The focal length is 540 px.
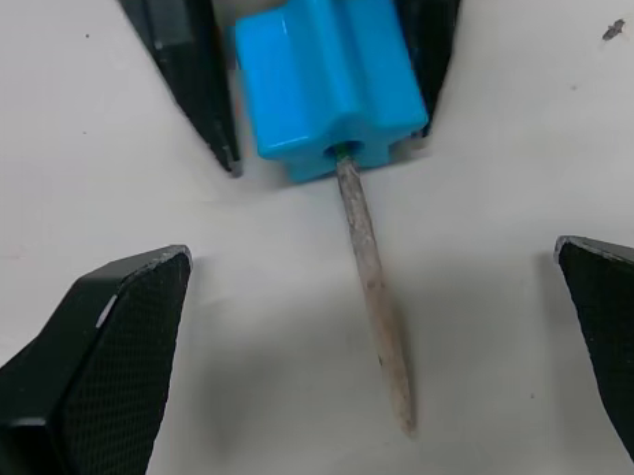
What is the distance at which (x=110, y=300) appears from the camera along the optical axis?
0.07 metres

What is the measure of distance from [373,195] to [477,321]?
0.03 metres

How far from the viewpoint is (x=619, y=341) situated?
0.267 feet

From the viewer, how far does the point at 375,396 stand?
0.10 meters

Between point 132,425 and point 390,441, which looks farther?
point 390,441

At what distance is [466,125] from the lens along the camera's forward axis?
11.8cm

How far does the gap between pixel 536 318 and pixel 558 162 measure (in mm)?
35

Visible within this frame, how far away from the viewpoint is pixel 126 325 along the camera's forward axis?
7.2 centimetres

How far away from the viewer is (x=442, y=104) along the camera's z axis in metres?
0.12

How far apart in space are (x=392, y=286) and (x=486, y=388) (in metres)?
0.03

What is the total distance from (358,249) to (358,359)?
0.071ft

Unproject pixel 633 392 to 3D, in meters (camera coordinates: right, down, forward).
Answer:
(0.047, 0.023, 0.079)

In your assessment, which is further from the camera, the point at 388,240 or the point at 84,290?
the point at 388,240

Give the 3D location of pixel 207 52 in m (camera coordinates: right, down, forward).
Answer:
(-0.021, -0.036, 0.103)

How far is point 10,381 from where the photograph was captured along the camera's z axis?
0.202 ft

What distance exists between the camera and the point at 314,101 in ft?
0.31

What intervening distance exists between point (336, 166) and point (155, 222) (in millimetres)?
41

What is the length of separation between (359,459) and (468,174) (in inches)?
2.45

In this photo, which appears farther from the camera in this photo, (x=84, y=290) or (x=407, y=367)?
(x=407, y=367)

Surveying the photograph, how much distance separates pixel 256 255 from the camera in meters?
0.11

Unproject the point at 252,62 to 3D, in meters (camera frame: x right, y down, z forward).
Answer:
(-0.012, -0.033, 0.101)
